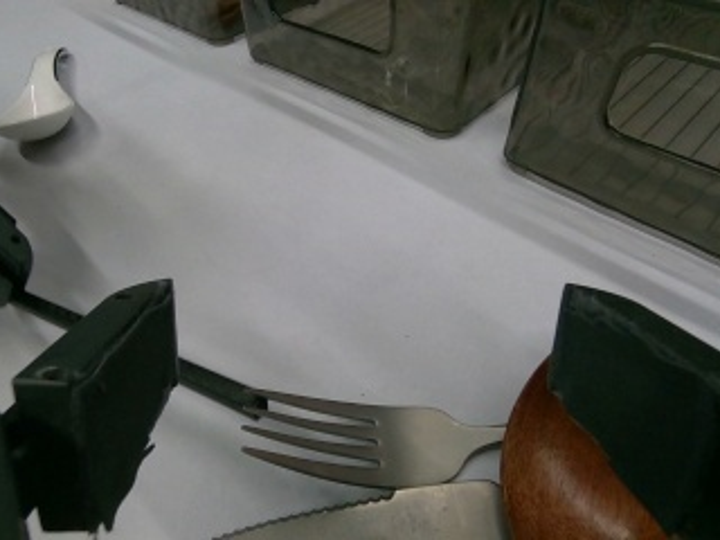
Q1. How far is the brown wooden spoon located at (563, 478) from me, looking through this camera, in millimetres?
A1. 113 millimetres

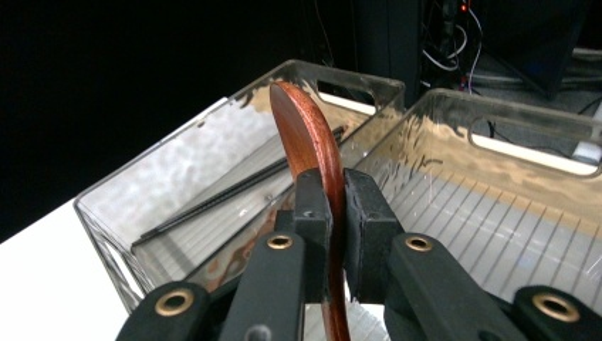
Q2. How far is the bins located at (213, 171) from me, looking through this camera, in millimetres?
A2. 343 millimetres

